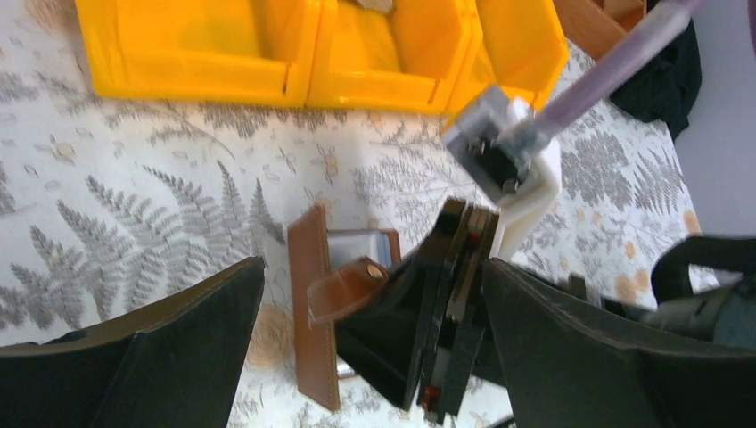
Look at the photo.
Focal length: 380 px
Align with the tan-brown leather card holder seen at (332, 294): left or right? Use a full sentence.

Relative to my fingers, the tan-brown leather card holder seen at (332, 294) is on my left.

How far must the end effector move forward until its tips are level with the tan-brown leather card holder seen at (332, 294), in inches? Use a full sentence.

Projected onto the approach axis, the distance from the fingertips to the tan-brown leather card holder seen at (332, 294) comes to 0.5 in.

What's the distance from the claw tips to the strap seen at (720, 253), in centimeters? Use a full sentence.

The strap seen at (720, 253) sits 11.4 cm from the gripper's fingertips.

